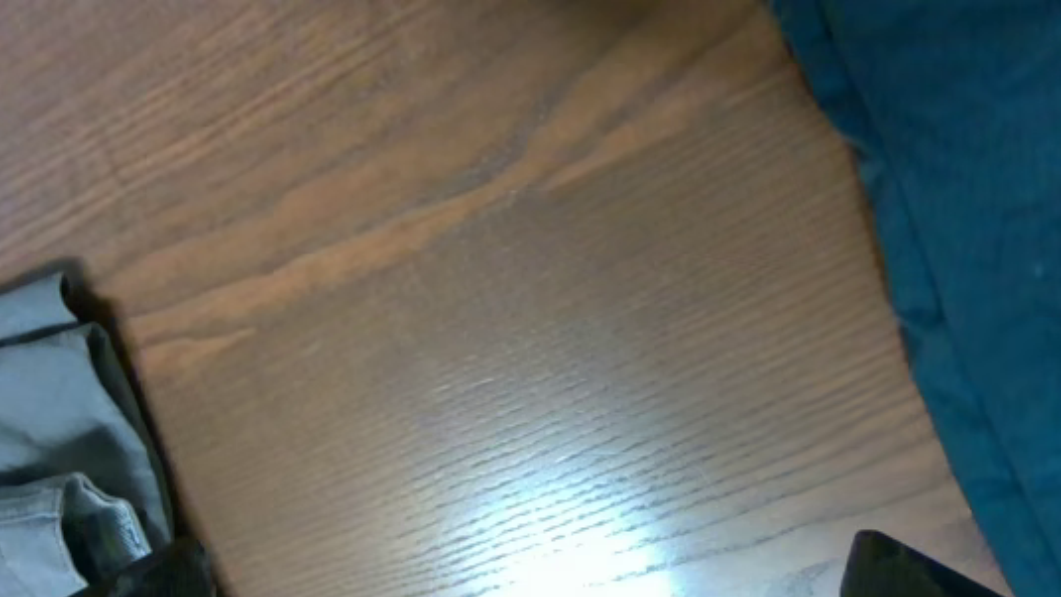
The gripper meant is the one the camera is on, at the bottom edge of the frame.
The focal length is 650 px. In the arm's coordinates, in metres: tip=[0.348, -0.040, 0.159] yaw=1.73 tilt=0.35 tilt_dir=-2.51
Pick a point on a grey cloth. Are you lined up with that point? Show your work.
Grey cloth: at (14, 399)
Going straight down, the gripper lands at: (591, 392)
Gap right in the image: about -0.278 m
Gap up in the image: about -0.015 m
Image right, in the arm's axes = (cos(yaw), sin(yaw)) = (cos(1.73), sin(1.73)) = (-0.159, 0.987)
Image up, in the arm's axes = (-sin(yaw), cos(yaw)) = (-0.987, -0.159)
Move = gap right * image right + gap up * image up = -0.278 * (-0.159, 0.987) + (-0.015) * (-0.987, -0.159) = (0.059, -0.272) m
New position = tip + move = (0.348, -0.040) + (0.059, -0.272) = (0.407, -0.312) m
Distance to move = sqrt(0.059^2 + (-0.272)^2) = 0.278 m
Lined up (within 0.02 m)? 0.278 >= 0.02, so no
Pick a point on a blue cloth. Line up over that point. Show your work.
Blue cloth: at (988, 98)
Going straight down, the gripper lands at: (591, 392)
Gap right in the image: about 0.131 m
Gap up in the image: about 0.108 m
Image right, in the arm's axes = (cos(yaw), sin(yaw)) = (cos(1.73), sin(1.73)) = (-0.159, 0.987)
Image up, in the arm's axes = (-sin(yaw), cos(yaw)) = (-0.987, -0.159)
Move = gap right * image right + gap up * image up = 0.131 * (-0.159, 0.987) + 0.108 * (-0.987, -0.159) = (-0.127, 0.112) m
New position = tip + move = (0.348, -0.040) + (-0.127, 0.112) = (0.221, 0.072) m
Distance to move = sqrt((-0.127)^2 + 0.112^2) = 0.169 m
Already lined up (within 0.02 m)? 0.169 >= 0.02, so no
